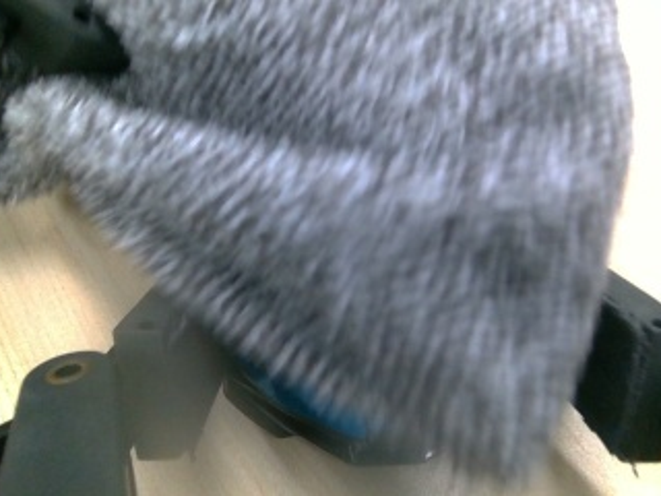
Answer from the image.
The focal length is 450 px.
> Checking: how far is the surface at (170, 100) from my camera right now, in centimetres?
7.7cm.
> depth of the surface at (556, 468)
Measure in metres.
0.090m.
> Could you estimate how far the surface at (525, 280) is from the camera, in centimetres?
5.8cm.
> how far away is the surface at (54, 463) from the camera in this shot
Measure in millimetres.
44mm.
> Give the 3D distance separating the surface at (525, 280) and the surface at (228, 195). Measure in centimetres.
4.2cm.
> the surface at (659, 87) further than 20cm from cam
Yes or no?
No.
